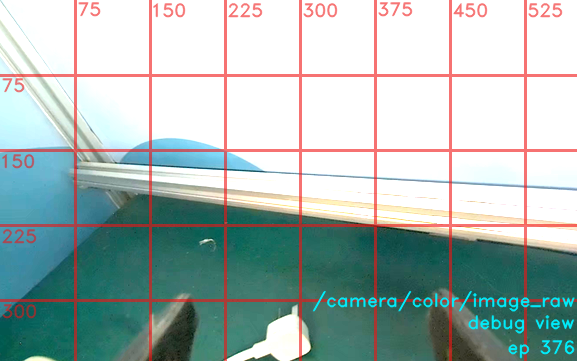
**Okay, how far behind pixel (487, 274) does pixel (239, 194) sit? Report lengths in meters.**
0.090 m.

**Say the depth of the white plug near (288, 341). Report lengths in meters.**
0.281 m.

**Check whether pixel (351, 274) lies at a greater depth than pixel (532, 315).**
Yep.

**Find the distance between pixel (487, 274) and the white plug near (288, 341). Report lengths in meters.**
0.198 m.

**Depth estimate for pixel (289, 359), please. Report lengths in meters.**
0.288 m.

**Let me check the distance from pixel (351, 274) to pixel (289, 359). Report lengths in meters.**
0.099 m.

